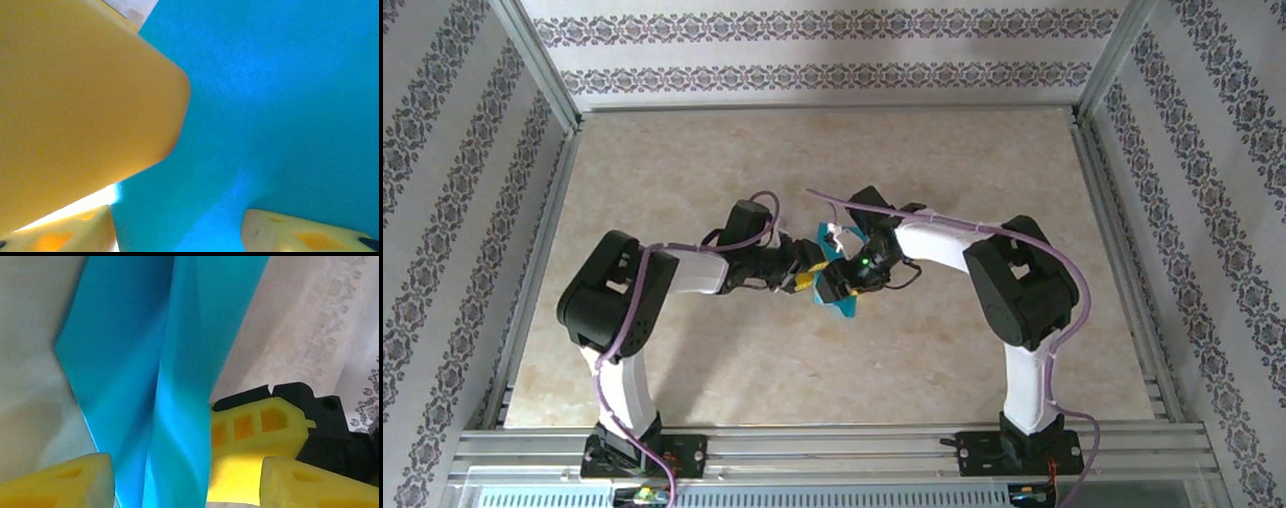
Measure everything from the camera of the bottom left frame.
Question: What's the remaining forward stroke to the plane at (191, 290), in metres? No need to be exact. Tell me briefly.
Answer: The approach-axis offset between the TCP and the plane at (191, 290) is 0.04 m.

